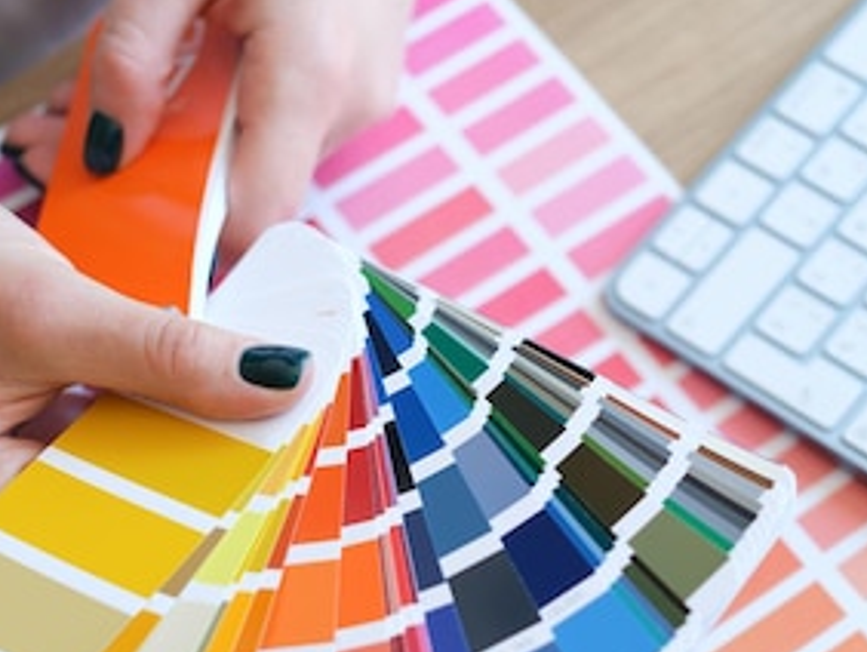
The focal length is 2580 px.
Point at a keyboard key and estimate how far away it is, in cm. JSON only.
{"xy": [733, 290], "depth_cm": 55.3}
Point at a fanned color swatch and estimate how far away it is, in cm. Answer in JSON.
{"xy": [272, 613], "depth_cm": 45.8}
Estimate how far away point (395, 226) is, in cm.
56.7
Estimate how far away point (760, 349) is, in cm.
54.6
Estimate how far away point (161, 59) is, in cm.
53.6
